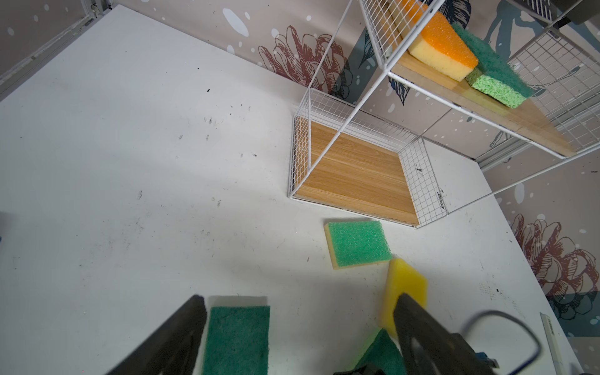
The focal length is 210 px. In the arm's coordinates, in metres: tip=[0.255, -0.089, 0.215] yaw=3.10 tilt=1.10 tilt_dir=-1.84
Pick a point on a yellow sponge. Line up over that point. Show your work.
Yellow sponge: at (405, 280)
Going straight down, the gripper lands at: (230, 323)
Error right in the picture ≈ 0.284 m
Error up in the picture ≈ 0.060 m
Picture right, in the arm's axes = (cos(yaw), sin(yaw)) = (cos(3.10), sin(3.10)) = (-0.999, 0.042)
Picture up, in the arm's axes = (-sin(yaw), cos(yaw)) = (-0.042, -0.999)
Move = error right * picture right + error up * picture up = 0.284 * (-0.999, 0.042) + 0.060 * (-0.042, -0.999) = (-0.286, -0.048) m
New position = tip + move = (0.255, -0.089) + (-0.286, -0.048) = (-0.031, -0.137) m
Distance to move = sqrt((-0.286)^2 + (-0.048)^2) = 0.290 m
Lined up already (within 0.02 m)? 0.290 >= 0.02, so no
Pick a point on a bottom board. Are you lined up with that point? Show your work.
Bottom board: at (357, 180)
Going straight down, the gripper lands at: (230, 323)
Error right in the picture ≈ 0.221 m
Error up in the picture ≈ 0.239 m
Picture right, in the arm's axes = (cos(yaw), sin(yaw)) = (cos(3.10), sin(3.10)) = (-0.999, 0.042)
Picture up, in the arm's axes = (-sin(yaw), cos(yaw)) = (-0.042, -0.999)
Move = error right * picture right + error up * picture up = 0.221 * (-0.999, 0.042) + 0.239 * (-0.042, -0.999) = (-0.231, -0.229) m
New position = tip + move = (0.255, -0.089) + (-0.231, -0.229) = (0.024, -0.318) m
Distance to move = sqrt((-0.231)^2 + (-0.229)^2) = 0.325 m
Lined up (within 0.02 m)? 0.325 >= 0.02, so no
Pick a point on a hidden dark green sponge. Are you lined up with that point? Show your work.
Hidden dark green sponge: at (236, 350)
Going straight down, the gripper lands at: (230, 323)
Error right in the picture ≈ 0.010 m
Error up in the picture ≈ -0.024 m
Picture right, in the arm's axes = (cos(yaw), sin(yaw)) = (cos(3.10), sin(3.10)) = (-0.999, 0.042)
Picture up, in the arm's axes = (-sin(yaw), cos(yaw)) = (-0.042, -0.999)
Move = error right * picture right + error up * picture up = 0.010 * (-0.999, 0.042) + (-0.024) * (-0.042, -0.999) = (-0.009, 0.024) m
New position = tip + move = (0.255, -0.089) + (-0.009, 0.024) = (0.246, -0.065) m
Distance to move = sqrt((-0.009)^2 + 0.024^2) = 0.026 m
Lined up (within 0.02 m)? 0.026 >= 0.02, so no
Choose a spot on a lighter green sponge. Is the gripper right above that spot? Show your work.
Lighter green sponge: at (357, 242)
Going straight down, the gripper lands at: (230, 323)
Error right in the picture ≈ 0.194 m
Error up in the picture ≈ 0.110 m
Picture right, in the arm's axes = (cos(yaw), sin(yaw)) = (cos(3.10), sin(3.10)) = (-0.999, 0.042)
Picture up, in the arm's axes = (-sin(yaw), cos(yaw)) = (-0.042, -0.999)
Move = error right * picture right + error up * picture up = 0.194 * (-0.999, 0.042) + 0.110 * (-0.042, -0.999) = (-0.198, -0.102) m
New position = tip + move = (0.255, -0.089) + (-0.198, -0.102) = (0.057, -0.191) m
Distance to move = sqrt((-0.198)^2 + (-0.102)^2) = 0.223 m
Lined up (within 0.02 m)? 0.223 >= 0.02, so no
